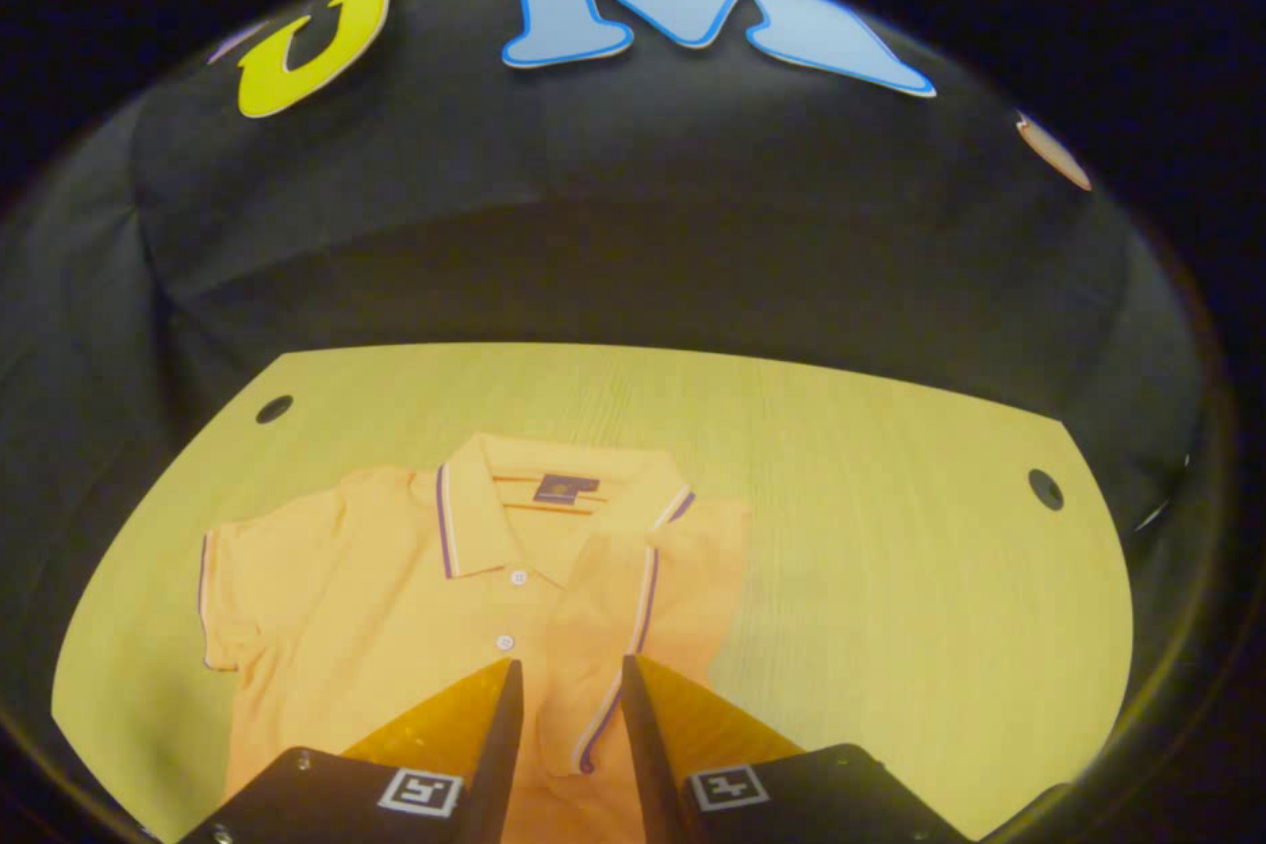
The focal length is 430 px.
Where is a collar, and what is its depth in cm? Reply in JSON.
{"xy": [643, 478], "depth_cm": 30.1}
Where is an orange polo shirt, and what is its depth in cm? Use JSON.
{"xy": [541, 552], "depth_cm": 25.8}
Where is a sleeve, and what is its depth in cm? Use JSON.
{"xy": [271, 556], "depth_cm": 27.7}
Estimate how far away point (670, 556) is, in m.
0.244
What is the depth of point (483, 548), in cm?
26.0
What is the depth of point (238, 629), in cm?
22.3
